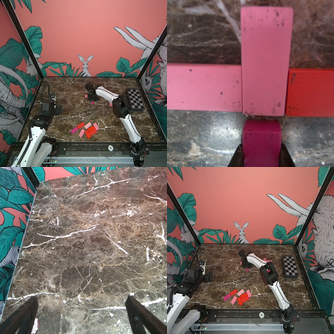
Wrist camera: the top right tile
the light pink block at x=266, y=59 offset left or right of the gripper (cm) ... right 0.3
three-part end effector move to the magenta block at x=261, y=133 (cm) ... right 0.1; up 2.6; back 0.7
up-down alignment to the light pink block at x=266, y=59, tool frame (cm) ... up 7.3
the light pink block at x=266, y=59 distance to camera (cm) ... 6.3
